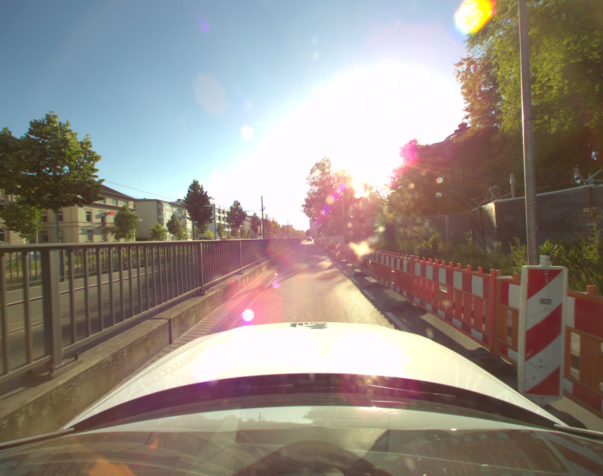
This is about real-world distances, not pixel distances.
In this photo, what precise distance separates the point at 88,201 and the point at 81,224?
1843 inches

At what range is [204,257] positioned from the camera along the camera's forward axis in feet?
14.7

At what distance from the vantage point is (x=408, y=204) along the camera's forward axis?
3752cm

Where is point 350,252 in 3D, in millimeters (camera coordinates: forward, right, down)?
(12121, 2385, 862)

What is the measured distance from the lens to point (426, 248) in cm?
978

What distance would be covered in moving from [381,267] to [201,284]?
5.04 meters

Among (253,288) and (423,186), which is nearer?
(253,288)

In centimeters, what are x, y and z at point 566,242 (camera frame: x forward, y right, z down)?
(508, 586, 12)

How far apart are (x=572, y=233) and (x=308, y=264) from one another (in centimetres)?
1042

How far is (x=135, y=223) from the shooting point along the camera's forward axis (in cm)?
2858

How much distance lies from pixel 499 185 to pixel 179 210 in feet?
271

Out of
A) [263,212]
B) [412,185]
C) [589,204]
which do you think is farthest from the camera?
[263,212]

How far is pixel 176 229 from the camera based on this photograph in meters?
37.9

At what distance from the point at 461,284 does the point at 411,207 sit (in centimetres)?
3947

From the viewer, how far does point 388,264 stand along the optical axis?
20.6 ft

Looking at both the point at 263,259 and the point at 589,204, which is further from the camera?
the point at 263,259

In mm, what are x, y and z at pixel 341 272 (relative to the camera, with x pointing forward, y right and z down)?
(9970, 1582, 1579)

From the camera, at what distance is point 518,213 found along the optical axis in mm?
6810

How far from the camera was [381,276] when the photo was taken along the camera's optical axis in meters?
6.79

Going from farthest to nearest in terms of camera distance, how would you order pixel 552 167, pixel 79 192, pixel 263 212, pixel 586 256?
1. pixel 263 212
2. pixel 552 167
3. pixel 79 192
4. pixel 586 256

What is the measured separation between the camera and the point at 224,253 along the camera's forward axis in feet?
18.1

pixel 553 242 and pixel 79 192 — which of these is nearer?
pixel 553 242

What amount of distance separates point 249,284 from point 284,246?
12257mm
